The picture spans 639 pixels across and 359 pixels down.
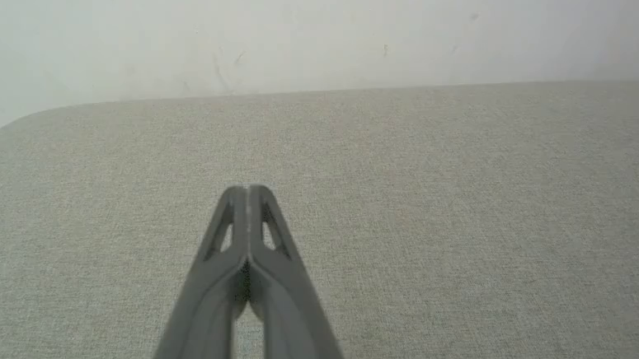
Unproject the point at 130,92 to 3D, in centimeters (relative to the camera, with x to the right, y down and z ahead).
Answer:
(-31.5, -14.3, 63.2)

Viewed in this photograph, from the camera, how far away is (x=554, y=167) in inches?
14.10

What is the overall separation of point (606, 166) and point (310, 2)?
40.8cm

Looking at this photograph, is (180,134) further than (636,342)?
Yes

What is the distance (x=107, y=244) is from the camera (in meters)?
0.287

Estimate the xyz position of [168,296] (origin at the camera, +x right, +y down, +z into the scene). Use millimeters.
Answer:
(-96, 75, 255)

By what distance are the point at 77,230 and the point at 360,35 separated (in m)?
0.482

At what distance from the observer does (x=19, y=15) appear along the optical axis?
0.530m

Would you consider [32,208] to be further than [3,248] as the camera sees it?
Yes

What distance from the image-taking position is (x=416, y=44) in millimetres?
637

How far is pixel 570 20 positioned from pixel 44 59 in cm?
81.9

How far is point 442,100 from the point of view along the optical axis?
472 millimetres

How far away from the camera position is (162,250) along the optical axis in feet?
0.921

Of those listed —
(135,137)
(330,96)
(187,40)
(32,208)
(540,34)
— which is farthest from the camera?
(540,34)

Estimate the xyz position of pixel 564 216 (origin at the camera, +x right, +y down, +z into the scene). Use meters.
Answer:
(0.171, 0.026, 0.313)

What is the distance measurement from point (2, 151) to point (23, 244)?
0.192 m

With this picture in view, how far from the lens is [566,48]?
66.7cm

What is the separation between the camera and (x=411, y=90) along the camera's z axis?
1.633ft

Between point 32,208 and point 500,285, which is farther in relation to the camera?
point 32,208

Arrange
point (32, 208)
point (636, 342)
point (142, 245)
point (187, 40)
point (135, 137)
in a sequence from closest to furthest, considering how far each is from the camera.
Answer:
point (636, 342) → point (142, 245) → point (32, 208) → point (135, 137) → point (187, 40)

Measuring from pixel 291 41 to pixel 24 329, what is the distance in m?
0.504

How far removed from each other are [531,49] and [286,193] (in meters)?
0.535

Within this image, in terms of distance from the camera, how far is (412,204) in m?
0.318
